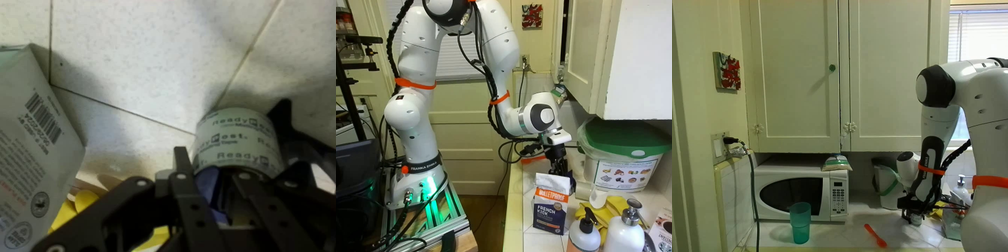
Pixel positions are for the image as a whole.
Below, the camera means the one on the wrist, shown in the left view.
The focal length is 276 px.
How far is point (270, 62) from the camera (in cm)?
14.9
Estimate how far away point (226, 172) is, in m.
0.135
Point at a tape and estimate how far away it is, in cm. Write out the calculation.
Position in the image: (236, 137)
Endpoints: (195, 138), (278, 144)
Span in the image = sqrt((278 - 195)^2 + (144 - 138)^2) = 83 px
Physical span ≈ 4.7 cm
Depth = focal length * physical span / span in the image = 276 * 4.7 / 83 = 15.6 cm
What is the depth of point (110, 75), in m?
0.173
